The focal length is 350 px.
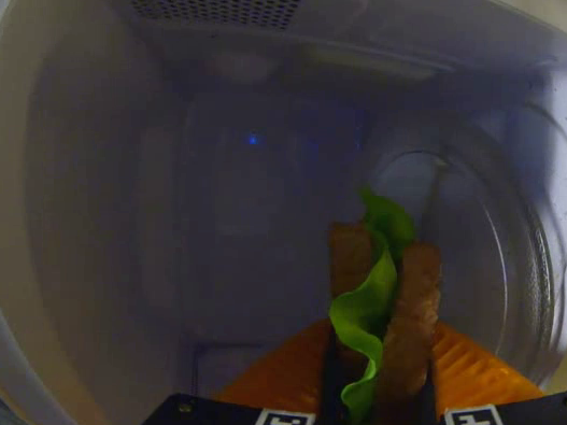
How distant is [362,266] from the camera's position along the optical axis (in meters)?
0.113

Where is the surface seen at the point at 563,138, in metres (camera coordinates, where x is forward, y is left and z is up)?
(0.097, -0.106, 0.031)

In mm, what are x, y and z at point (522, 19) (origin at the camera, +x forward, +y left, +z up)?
(60, -59, 57)

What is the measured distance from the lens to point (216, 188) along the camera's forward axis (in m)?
0.310

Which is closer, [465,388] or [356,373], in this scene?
[465,388]

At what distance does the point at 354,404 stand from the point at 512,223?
4.32 inches

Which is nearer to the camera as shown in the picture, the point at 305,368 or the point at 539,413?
the point at 539,413

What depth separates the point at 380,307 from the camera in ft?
0.346

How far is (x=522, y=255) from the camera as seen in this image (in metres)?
0.123

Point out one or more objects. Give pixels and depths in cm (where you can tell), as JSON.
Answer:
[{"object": "sandwich", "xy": [381, 310], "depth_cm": 10.5}, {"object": "round glass plate", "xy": [510, 236]}]

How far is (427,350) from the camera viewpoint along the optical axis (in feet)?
0.306

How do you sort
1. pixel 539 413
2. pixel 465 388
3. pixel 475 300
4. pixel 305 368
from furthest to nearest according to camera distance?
pixel 475 300, pixel 305 368, pixel 465 388, pixel 539 413

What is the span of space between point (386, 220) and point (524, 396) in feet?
0.281

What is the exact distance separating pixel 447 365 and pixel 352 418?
35mm

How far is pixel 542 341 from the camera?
108 mm

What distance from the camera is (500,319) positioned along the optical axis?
133 millimetres

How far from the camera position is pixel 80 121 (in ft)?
0.411

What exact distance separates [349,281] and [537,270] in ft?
0.270
